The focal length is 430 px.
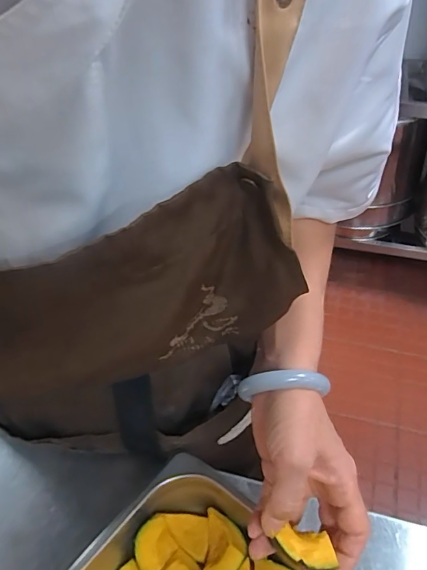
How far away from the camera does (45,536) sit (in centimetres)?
42.9

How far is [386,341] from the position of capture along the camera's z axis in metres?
1.549

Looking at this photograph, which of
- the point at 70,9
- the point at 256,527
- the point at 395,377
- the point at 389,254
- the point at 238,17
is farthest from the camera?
the point at 389,254

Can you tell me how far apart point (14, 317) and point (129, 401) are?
19.3 cm

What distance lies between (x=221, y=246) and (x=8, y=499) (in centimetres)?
37.6

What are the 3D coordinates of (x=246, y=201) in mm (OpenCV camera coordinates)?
(19, -46, 235)

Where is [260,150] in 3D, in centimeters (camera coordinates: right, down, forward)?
(2.4, -6.6, 20.9)

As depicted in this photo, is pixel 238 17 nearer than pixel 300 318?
Yes

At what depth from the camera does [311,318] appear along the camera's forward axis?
13.54 inches

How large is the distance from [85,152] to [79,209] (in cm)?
2.7

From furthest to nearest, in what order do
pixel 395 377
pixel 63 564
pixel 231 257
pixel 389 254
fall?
pixel 389 254 > pixel 395 377 > pixel 63 564 > pixel 231 257

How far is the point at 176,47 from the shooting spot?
181 mm

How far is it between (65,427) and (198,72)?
340 mm

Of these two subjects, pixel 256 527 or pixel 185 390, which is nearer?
pixel 256 527

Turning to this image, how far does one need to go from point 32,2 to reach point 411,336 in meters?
1.633

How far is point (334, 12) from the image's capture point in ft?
0.631

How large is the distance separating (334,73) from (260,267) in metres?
0.115

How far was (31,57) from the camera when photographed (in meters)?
0.160

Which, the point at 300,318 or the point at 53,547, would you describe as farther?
the point at 53,547

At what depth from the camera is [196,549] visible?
15.59 inches

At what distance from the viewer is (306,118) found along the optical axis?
22.6 centimetres

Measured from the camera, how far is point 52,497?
18.18 inches

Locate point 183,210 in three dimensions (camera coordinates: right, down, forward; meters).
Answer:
(-0.014, -0.038, 0.220)
